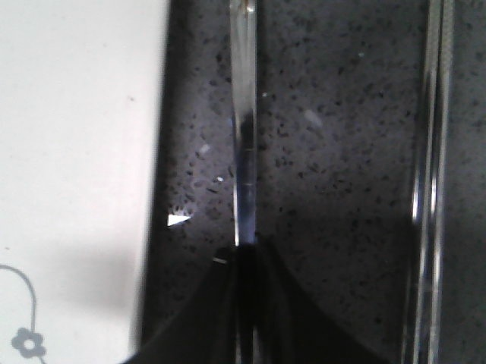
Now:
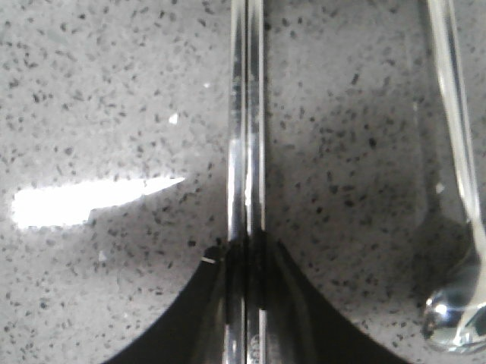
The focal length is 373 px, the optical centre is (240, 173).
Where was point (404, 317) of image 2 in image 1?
out of view
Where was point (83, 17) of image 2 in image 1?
[339, 104]
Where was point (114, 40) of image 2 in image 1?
[360, 128]
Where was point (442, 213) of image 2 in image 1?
out of view
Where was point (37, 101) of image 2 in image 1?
[279, 166]
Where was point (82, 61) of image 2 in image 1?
[327, 140]
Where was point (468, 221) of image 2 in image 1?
out of view
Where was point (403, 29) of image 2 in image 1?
out of view
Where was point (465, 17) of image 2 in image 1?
out of view
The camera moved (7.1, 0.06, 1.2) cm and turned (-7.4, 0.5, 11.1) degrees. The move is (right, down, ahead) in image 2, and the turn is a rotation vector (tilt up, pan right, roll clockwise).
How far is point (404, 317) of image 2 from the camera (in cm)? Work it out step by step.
Match in image 1: out of view, so can't triangulate
Depth ≈ 13.1 cm
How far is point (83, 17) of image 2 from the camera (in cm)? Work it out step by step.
Match in image 1: (339, 104)
Lens distortion: small
Corrected for the turn = (339, 104) rotated by (7.4, -0.5, -11.1) degrees = (319, 35)
Disparity in x = 319 − 83 = 236 px
Pixels from centre = 319 − 240 = 79 px
Depth = (focal length × move right − pixels from centre × move ahead) ÷ disparity = (373 × 7.1 − 79 × 1.2) ÷ 236 = (2648.3 − 94.8) ÷ 236 = 2553.5 ÷ 236 = 10.8 cm
